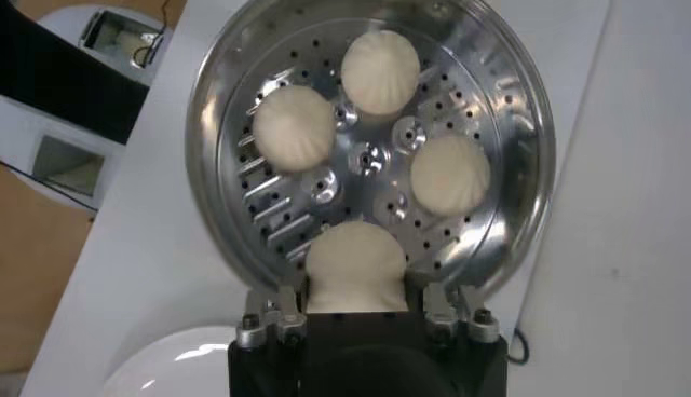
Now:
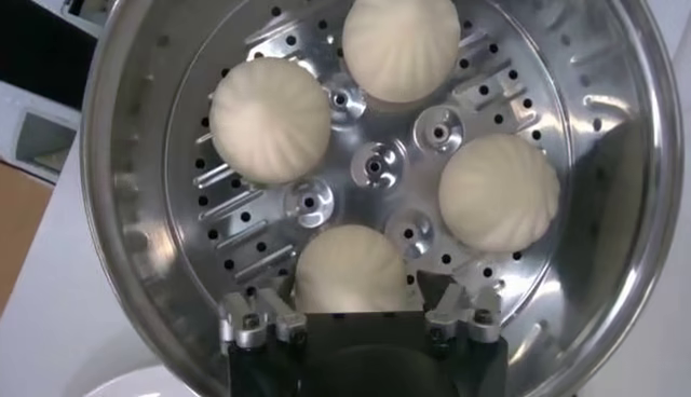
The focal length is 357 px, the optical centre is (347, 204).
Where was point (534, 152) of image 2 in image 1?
[473, 148]
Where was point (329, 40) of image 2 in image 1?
[331, 73]
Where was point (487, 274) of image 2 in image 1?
[447, 233]
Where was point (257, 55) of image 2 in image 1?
[282, 84]
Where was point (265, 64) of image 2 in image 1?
[291, 90]
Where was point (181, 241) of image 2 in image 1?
[230, 214]
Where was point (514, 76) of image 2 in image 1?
[459, 95]
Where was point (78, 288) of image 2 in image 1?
[125, 270]
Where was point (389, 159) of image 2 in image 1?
[375, 153]
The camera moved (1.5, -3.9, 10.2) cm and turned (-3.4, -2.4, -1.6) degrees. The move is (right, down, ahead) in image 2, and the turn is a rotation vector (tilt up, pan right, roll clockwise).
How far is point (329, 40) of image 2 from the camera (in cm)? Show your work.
Same point in image 1: (331, 73)
Lens distortion: small
Corrected for the turn = (331, 73) rotated by (3.4, 2.4, 1.6) degrees = (350, 48)
Parallax in x = 350 − 329 = 21 px
Pixels from centre = 350 − 347 = 3 px
Depth = (focal length × move right − pixels from centre × move ahead) / parallax = (357 × 1.5 − 3 × 10.2) / 21 = (535.5 − 30.6) / 21 = 504.9 / 21 = 24.0 cm
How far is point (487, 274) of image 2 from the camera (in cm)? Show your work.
Same point in image 1: (447, 233)
Lens distortion: small
Corrected for the turn = (447, 233) rotated by (3.4, 2.4, 1.6) degrees = (462, 215)
Parallax in y = 215 − 274 = -59 px
Pixels from centre = 215 − 204 = 11 px
Depth = (focal length × move down − pixels from centre × move ahead) / parallax = (357 × (-3.9) − 11 × 10.2) / (-59) = (-1392.3 − 112.2) / (-59) = -1504.5 / (-59) = 25.5 cm
